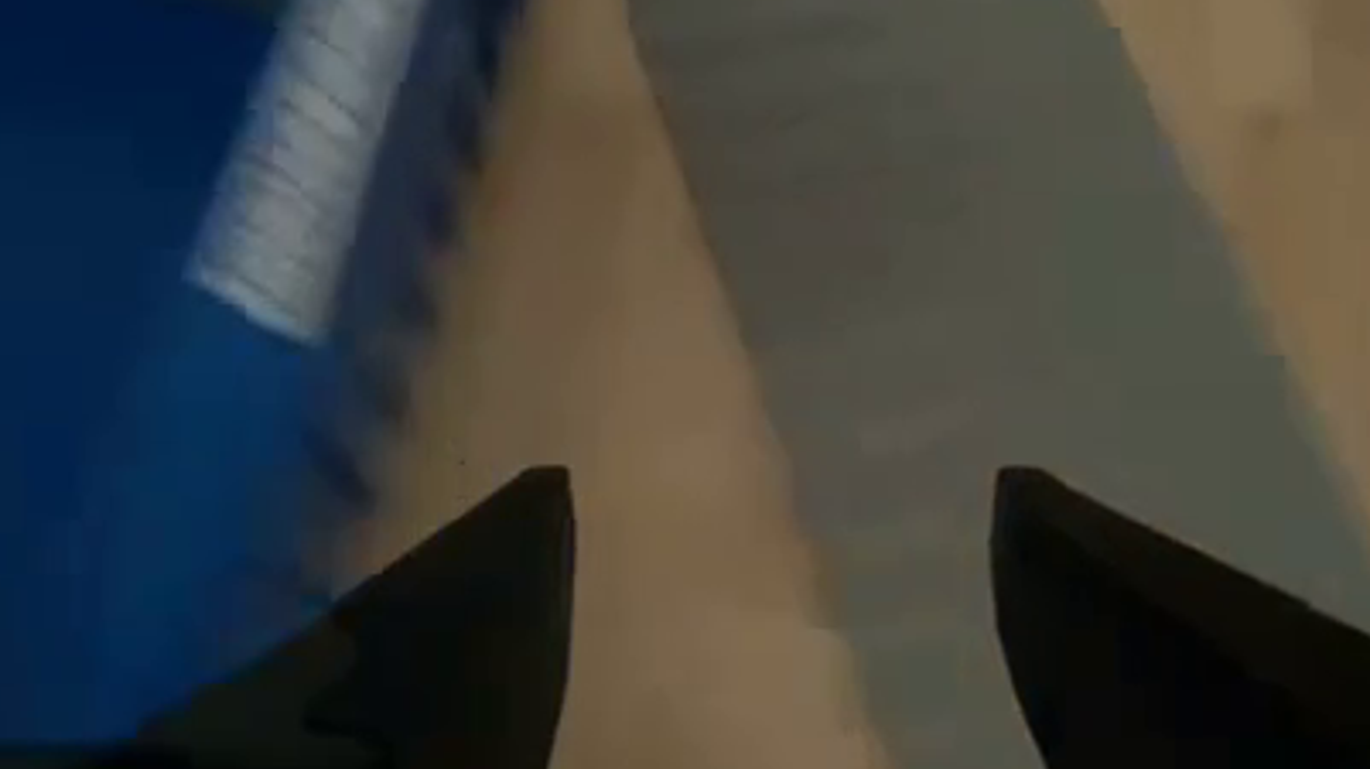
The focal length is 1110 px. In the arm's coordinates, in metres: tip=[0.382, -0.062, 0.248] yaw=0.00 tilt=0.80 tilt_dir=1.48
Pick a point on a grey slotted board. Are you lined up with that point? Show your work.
Grey slotted board: at (999, 319)
Where the gripper would land if lowered straight down: (651, 744)
Gap right in the image ≈ 0.126 m
Gap up in the image ≈ 0.147 m
Image right, in the arm's axes = (cos(yaw), sin(yaw)) = (cos(0.00), sin(0.00)) = (1.000, 0.000)
Image up, in the arm's axes = (-sin(yaw), cos(yaw)) = (0.000, 1.000)
Move = gap right * image right + gap up * image up = 0.126 * (1.000, 0.000) + 0.147 * (0.000, 1.000) = (0.126, 0.147) m
Goal = tip + move = (0.382, -0.062) + (0.126, 0.147) = (0.508, 0.085) m
Length of the move = sqrt(0.126^2 + 0.147^2) = 0.194 m
Lined up (within 0.02 m)? 0.194 >= 0.02, so no
